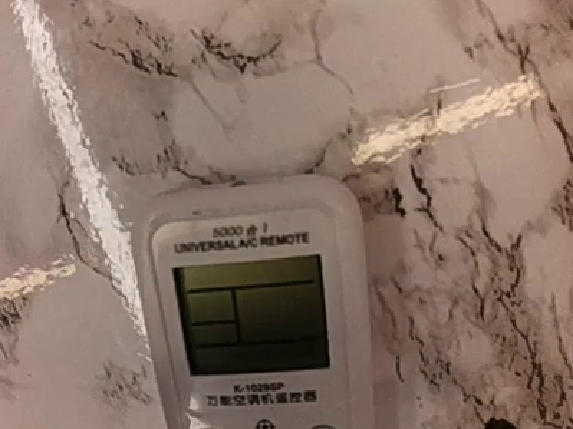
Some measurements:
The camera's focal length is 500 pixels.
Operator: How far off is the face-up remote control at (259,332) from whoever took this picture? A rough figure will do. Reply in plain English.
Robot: In camera coordinates, the face-up remote control at (259,332) has a depth of 11 cm.
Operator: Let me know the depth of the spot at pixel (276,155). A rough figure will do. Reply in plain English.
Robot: The spot at pixel (276,155) lies at roughly 12 cm from the camera.
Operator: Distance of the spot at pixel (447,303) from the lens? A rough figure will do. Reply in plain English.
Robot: The estimated depth of the spot at pixel (447,303) from the camera is 12 cm.
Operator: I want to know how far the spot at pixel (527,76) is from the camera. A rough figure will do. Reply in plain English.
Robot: Looking through the camera, the spot at pixel (527,76) is about 11 cm away.
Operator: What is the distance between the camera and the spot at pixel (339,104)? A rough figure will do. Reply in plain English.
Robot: The z-distance from the camera to the spot at pixel (339,104) is 11 cm.
